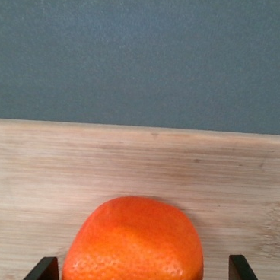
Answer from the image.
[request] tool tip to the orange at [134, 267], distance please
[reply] about 46mm
